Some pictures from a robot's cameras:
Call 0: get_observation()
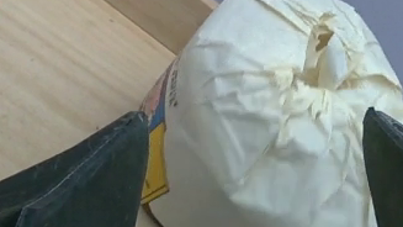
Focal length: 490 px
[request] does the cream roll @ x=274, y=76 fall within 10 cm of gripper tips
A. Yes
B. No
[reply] A. Yes
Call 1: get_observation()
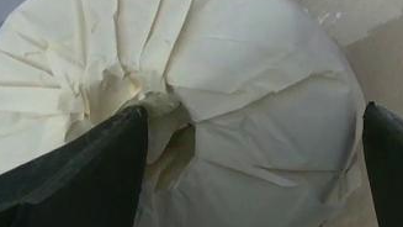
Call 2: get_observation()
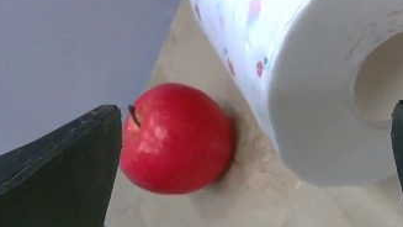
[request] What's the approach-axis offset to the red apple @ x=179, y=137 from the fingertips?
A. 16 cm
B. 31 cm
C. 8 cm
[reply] C. 8 cm
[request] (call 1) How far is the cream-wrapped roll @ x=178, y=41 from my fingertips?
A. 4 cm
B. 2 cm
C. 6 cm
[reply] A. 4 cm
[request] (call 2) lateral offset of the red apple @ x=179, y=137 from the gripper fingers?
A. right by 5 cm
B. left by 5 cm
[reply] B. left by 5 cm
